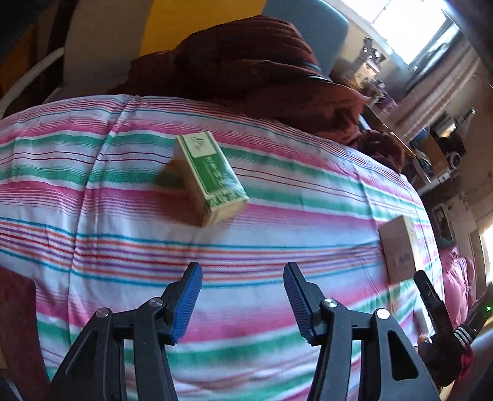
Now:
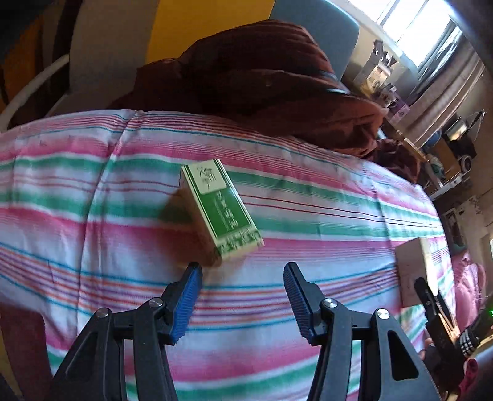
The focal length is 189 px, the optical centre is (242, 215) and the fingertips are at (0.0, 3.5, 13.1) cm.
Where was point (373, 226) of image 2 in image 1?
[356, 204]
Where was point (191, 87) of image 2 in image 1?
[183, 75]
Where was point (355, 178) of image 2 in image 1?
[337, 161]
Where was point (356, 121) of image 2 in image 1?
[337, 104]
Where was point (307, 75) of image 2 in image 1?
[292, 65]
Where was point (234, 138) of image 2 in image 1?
[223, 119]
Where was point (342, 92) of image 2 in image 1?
[324, 79]
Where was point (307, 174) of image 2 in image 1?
[291, 153]
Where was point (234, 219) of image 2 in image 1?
[223, 178]
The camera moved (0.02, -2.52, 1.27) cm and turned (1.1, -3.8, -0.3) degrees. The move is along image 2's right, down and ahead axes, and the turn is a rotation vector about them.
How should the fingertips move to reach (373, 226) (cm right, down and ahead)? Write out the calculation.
Same point in image 1: (356, 204)
Lens distortion: too large to triangulate
Depth ≈ 21.1 cm
Right of the camera ≈ 17.9 cm
Down from the camera ≈ 1.5 cm
From the fingertips = (right, down, depth) − fingertips = (17.9, 1.5, 21.1) − (0.0, 3.5, 13.1) = (17.9, -2.0, 8.0) cm
Between the fingers? no
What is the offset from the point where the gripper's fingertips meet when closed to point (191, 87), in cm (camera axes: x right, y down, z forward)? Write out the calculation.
Same point in image 1: (183, 75)
Lens distortion: too large to triangulate
Depth ≈ 19.6 cm
Right of the camera ≈ -6.5 cm
Down from the camera ≈ -16.5 cm
From the fingertips = (right, down, depth) − fingertips = (-6.5, -16.5, 19.6) − (0.0, 3.5, 13.1) = (-6.5, -20.0, 6.5) cm
Between the fingers? no
